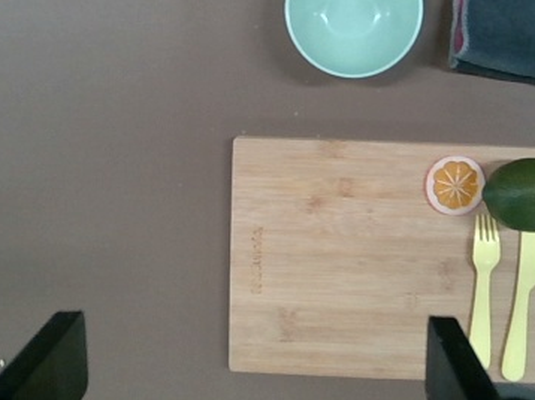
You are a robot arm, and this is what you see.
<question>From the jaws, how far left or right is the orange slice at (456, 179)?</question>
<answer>16.4 centimeters right, approximately.</answer>
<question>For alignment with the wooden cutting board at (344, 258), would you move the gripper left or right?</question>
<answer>Pretty sure it's right.</answer>
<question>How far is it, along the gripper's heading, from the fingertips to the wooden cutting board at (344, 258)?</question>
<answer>Approx. 39.0 centimeters.</answer>
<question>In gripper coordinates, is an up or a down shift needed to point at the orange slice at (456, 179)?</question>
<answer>It's down.</answer>
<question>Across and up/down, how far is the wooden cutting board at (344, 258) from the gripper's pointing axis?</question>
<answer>Shift 5.8 centimeters right and 12.3 centimeters down.</answer>
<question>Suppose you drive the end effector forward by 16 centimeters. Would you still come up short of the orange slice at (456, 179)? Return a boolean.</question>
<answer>true</answer>
